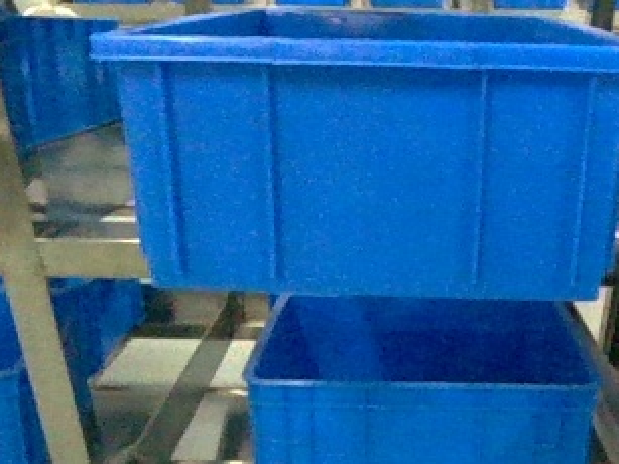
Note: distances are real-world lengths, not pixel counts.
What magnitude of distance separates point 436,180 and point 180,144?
16.6cm

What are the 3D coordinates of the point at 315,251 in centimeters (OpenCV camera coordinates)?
(0.5, 1.3, 55.9)

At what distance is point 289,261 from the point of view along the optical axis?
1.852 feet

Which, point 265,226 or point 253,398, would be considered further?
point 253,398

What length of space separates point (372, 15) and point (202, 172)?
0.460 meters

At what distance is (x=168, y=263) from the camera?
57.9 centimetres

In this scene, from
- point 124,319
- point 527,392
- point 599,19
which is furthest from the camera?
point 124,319

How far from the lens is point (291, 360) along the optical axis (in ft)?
3.794

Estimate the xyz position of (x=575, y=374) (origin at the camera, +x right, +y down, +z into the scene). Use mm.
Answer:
(339, 181, 1001)

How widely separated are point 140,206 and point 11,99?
208 mm

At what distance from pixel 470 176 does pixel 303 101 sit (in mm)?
116

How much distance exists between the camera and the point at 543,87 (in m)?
0.497

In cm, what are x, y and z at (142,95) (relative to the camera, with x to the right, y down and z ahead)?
(-10.3, -8.5, 53.9)

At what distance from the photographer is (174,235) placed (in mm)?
564

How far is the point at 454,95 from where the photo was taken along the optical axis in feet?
1.656

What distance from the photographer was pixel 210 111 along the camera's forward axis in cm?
53.5

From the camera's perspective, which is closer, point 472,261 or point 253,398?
point 472,261

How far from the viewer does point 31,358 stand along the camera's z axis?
0.808m

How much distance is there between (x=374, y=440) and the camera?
96.2 centimetres

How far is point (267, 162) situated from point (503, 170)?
15.2cm

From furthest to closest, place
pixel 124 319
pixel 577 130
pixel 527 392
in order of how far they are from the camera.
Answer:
pixel 124 319, pixel 527 392, pixel 577 130

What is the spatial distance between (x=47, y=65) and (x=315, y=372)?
567 millimetres

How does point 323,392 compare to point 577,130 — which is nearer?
point 577,130
